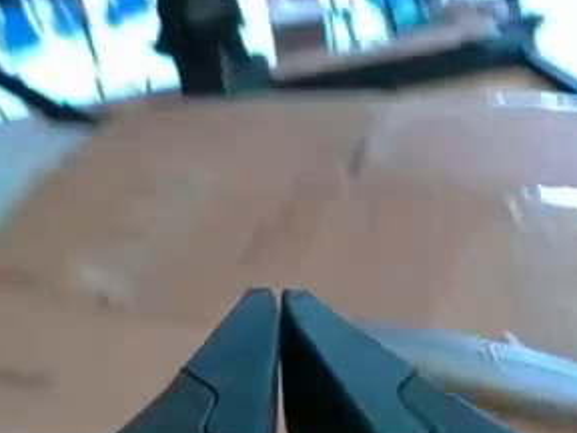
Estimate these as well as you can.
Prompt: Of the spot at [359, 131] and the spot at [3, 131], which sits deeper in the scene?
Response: spot at [3, 131]

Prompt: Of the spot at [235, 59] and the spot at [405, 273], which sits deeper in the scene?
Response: spot at [235, 59]

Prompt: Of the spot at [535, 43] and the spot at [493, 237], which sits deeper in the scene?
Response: spot at [535, 43]

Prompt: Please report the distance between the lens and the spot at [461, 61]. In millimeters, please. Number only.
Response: 799

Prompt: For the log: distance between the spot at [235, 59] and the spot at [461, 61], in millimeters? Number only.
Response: 272

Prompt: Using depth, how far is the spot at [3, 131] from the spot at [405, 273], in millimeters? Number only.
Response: 518

